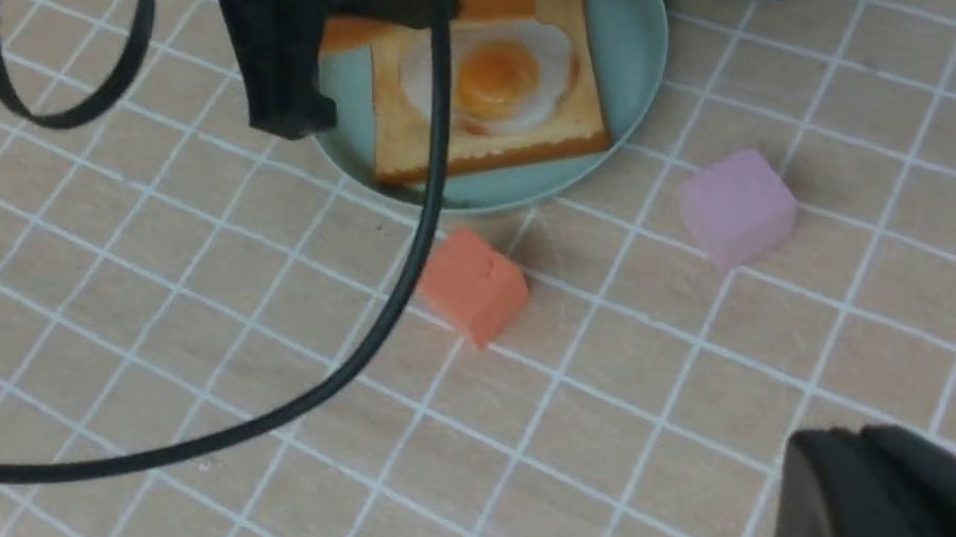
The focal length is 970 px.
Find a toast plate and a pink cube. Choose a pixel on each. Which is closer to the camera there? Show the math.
Toast plate: pixel (626, 6), depth ≈ 49.0 cm
Pink cube: pixel (739, 206), depth ≈ 40.4 cm
Depths: 40.4 < 49.0
Answer: pink cube
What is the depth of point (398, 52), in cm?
49.3
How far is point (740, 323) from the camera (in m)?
0.419
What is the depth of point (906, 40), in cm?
46.0
